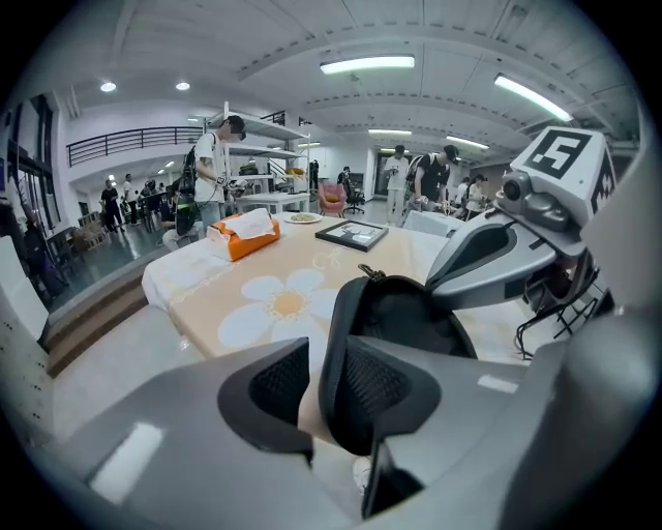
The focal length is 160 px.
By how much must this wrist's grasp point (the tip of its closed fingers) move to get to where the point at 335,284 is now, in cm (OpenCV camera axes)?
(0.5, -1.8, 13.4)

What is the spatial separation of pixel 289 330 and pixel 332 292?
8.7 centimetres

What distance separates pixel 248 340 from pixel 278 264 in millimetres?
162

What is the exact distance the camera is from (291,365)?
0.087m

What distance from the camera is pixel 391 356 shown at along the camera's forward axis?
0.062 metres

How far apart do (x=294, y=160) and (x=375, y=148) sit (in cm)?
312.9

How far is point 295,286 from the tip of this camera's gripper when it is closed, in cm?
14.0

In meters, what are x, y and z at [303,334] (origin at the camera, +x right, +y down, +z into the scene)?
(-0.026, 0.081, 0.162)

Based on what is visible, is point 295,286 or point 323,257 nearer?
point 295,286

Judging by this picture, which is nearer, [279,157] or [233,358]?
[233,358]

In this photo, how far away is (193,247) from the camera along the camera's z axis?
1.125ft

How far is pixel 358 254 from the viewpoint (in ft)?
1.118

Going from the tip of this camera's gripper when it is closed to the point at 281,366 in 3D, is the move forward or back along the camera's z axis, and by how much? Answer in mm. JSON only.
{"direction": "back", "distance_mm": 31}

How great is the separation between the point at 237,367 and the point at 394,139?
6.205 metres

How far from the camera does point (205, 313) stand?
0.174 m

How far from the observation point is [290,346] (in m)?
0.093

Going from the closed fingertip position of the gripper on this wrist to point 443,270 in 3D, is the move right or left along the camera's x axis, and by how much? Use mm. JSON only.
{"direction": "right", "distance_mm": 89}

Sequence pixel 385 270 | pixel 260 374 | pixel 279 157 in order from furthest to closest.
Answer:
pixel 279 157 > pixel 385 270 > pixel 260 374

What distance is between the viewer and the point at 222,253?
28.3cm

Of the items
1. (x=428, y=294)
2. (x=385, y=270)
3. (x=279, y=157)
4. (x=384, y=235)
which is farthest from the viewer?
(x=279, y=157)

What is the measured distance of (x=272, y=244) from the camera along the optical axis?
368mm

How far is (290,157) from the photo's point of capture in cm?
299.5

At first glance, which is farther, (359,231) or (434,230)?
(434,230)

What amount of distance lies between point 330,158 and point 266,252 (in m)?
5.753

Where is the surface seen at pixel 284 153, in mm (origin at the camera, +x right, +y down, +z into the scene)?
(-787, -2023, 2518)

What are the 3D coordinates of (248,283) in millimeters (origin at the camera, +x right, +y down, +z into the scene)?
(-127, 35, 237)

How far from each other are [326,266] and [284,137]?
11.705ft
